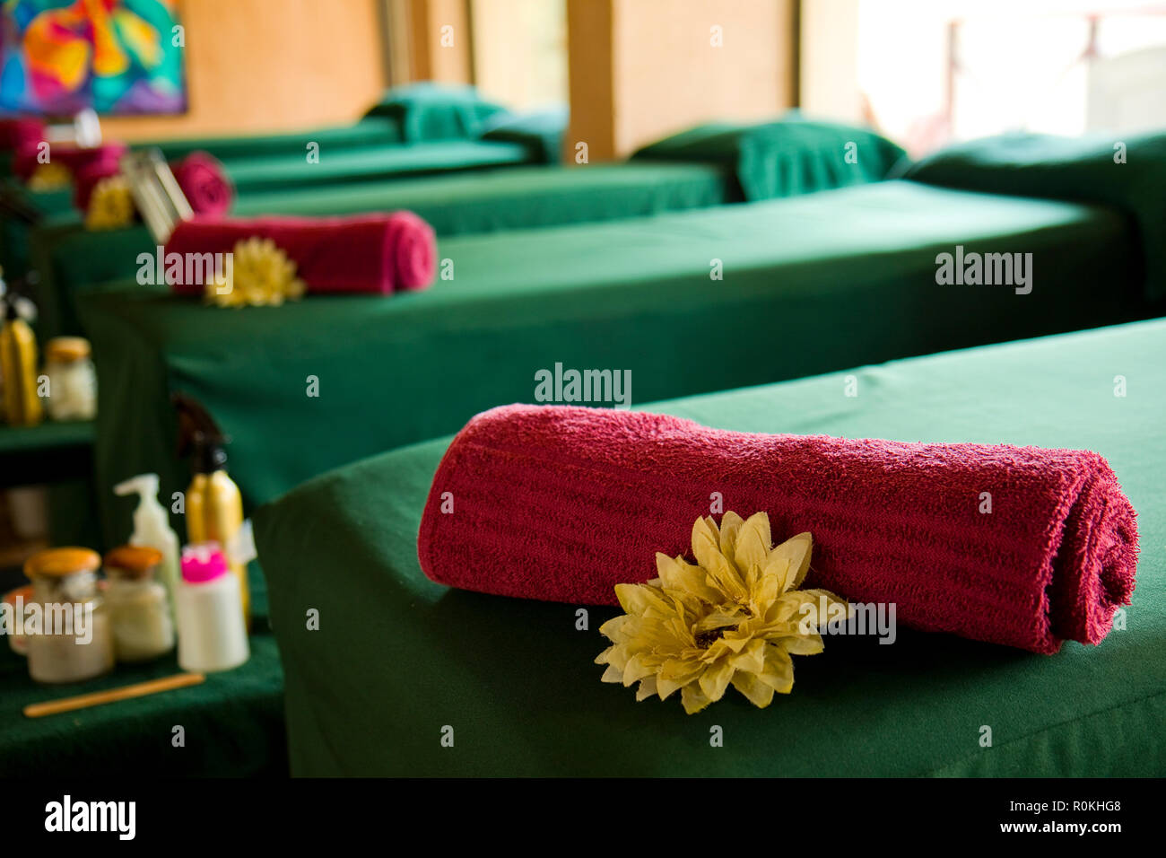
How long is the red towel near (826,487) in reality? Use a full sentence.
At its longest, the red towel near (826,487) measures roughly 43 cm.
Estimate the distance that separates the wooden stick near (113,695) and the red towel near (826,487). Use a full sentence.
Going straight from the wooden stick near (113,695) to the red towel near (826,487) covers 73 cm.
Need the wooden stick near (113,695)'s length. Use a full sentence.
Based on the photo, the length of the wooden stick near (113,695) is estimated at 16 cm.
